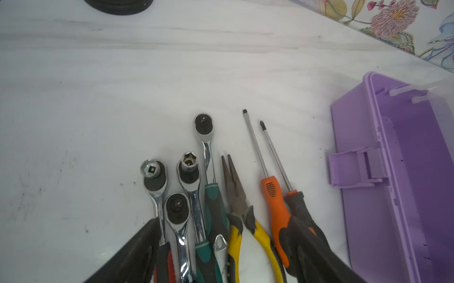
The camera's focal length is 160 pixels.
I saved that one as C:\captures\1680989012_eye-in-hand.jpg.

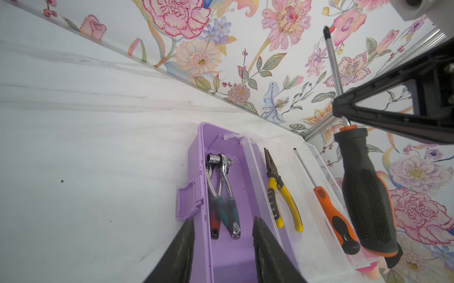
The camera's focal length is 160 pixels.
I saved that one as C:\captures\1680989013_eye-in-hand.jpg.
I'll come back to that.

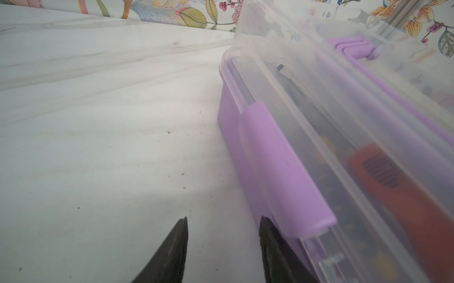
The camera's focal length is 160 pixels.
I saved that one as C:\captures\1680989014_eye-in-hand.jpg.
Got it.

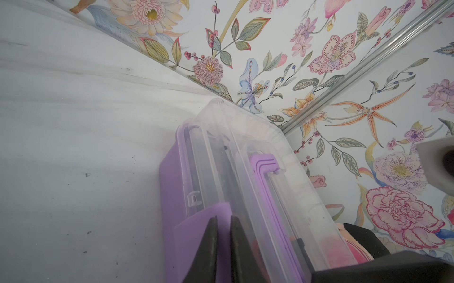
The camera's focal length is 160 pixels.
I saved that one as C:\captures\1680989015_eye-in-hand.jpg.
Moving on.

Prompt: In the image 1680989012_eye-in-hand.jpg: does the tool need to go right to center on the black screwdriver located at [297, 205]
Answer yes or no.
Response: Yes

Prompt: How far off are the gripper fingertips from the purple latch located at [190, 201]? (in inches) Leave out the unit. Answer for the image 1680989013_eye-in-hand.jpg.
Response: 6.7

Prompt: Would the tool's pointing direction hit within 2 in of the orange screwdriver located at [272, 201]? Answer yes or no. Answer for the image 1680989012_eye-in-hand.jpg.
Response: No

